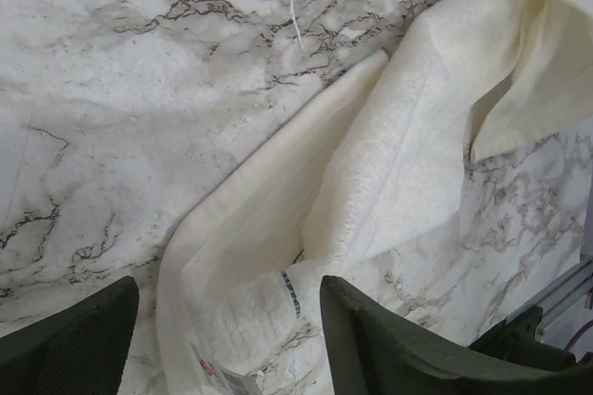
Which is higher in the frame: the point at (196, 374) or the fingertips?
The fingertips
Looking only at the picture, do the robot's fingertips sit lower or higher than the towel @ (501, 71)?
Lower
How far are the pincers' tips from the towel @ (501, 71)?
Approx. 303 millimeters
